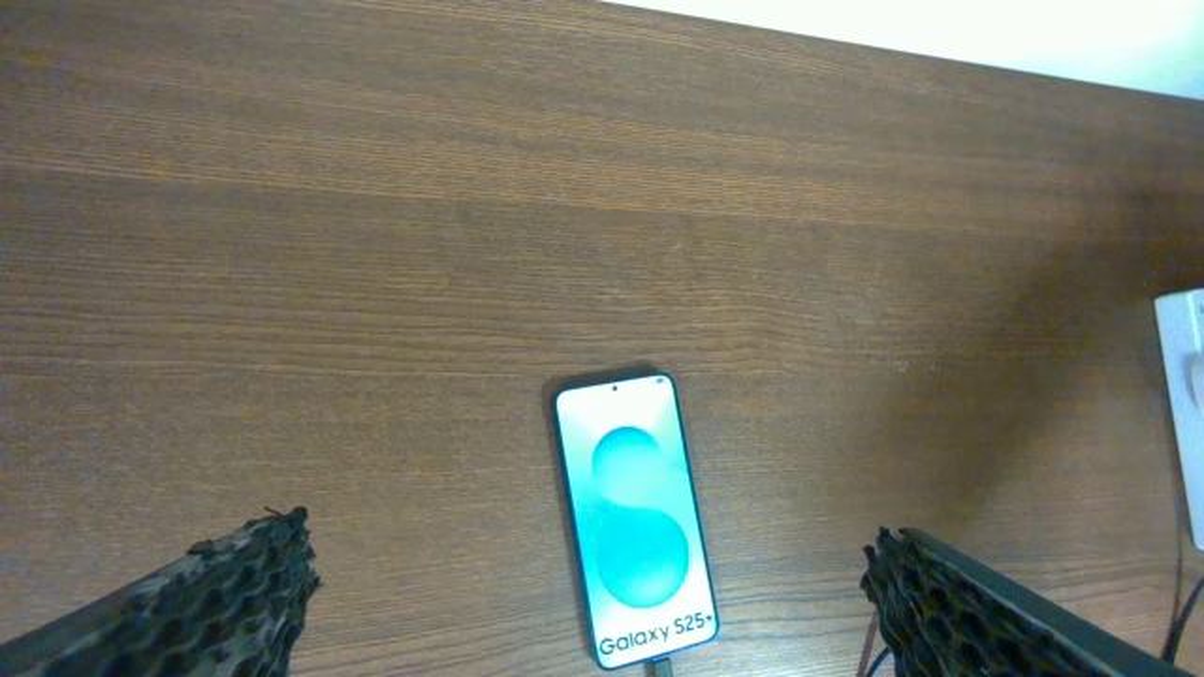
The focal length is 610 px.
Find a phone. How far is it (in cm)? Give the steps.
Pixel: (621, 431)
Edges: (574, 531), (697, 509)
Apparent size = √((697 − 574)² + (531 − 509)²) = 125 px
Physical size ≈ 7.4 cm
Depth = focal length × physical size / apparent size = 610 × 7.4 / 125 = 36.1 cm
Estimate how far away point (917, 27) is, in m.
0.453
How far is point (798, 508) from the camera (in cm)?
39.0
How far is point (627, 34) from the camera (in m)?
0.412
